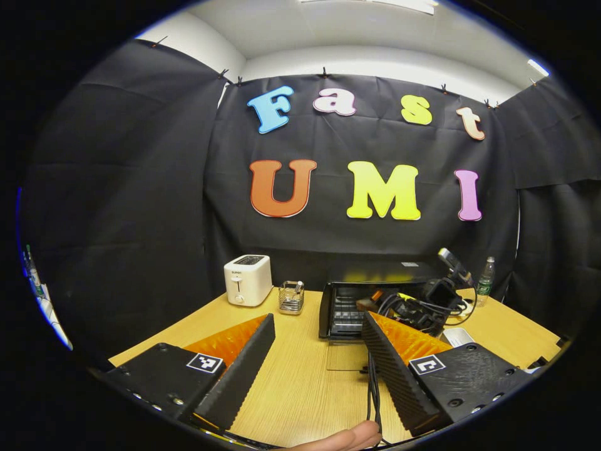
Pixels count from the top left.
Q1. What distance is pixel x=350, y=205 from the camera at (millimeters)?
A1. roughly 820 mm

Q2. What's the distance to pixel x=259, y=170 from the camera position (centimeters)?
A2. roughly 87.7 cm

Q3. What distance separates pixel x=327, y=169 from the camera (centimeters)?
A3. roughly 84.6 cm

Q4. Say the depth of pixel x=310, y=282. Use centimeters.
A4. roughly 83.6 cm

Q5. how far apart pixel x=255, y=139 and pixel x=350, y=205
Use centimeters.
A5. roughly 58.6 cm

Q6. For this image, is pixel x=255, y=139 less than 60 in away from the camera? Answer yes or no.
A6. yes

